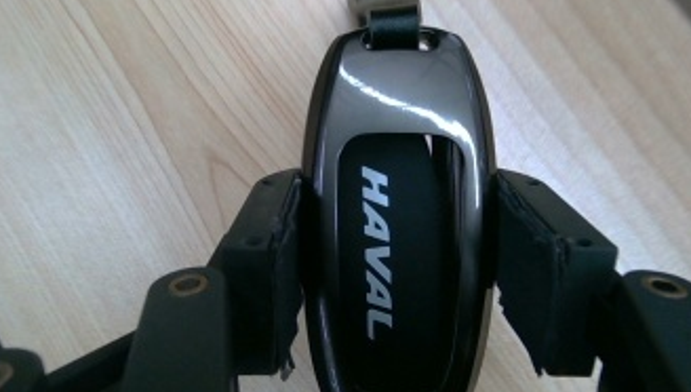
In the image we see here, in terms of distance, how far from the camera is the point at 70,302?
16.3 centimetres

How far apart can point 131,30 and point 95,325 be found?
10.5cm

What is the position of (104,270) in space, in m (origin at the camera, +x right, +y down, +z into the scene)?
(-0.084, 0.026, 0.162)

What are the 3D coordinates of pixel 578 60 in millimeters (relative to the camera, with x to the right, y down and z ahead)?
(79, -46, 150)

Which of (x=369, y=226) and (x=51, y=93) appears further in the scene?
(x=51, y=93)

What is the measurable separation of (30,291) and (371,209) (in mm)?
145

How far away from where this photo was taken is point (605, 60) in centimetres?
15.0

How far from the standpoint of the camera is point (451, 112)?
7.9 cm

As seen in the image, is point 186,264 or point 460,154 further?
point 186,264

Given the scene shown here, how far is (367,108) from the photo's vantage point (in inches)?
3.12

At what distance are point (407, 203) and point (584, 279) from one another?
0.031m

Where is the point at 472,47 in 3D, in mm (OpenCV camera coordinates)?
(44, -51, 154)

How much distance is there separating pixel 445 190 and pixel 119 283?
0.129m

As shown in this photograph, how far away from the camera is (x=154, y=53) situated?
0.162 m

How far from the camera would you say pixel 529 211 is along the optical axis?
8.1 cm

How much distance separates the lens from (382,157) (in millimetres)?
82

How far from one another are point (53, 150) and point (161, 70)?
0.158 ft

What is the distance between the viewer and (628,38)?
0.149 m

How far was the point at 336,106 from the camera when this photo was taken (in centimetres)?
8.0

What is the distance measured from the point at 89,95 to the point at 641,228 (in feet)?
0.642

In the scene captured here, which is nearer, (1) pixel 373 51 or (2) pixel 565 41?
(1) pixel 373 51
